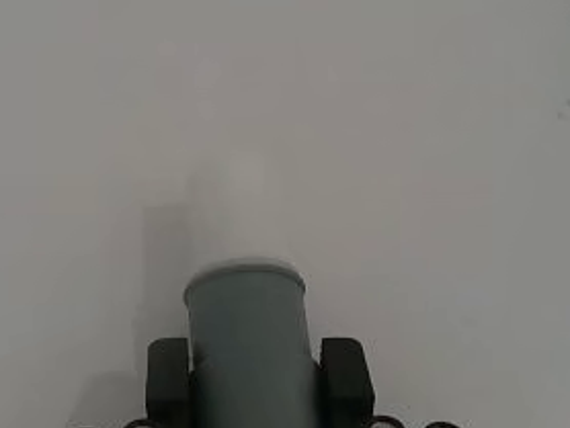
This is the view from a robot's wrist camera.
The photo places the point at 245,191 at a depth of 17.4 centimetres.
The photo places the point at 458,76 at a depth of 22.3 centimetres.
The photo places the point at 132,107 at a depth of 21.5 centimetres.
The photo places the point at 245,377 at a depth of 14.5 centimetres.
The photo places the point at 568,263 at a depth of 19.5 centimetres.
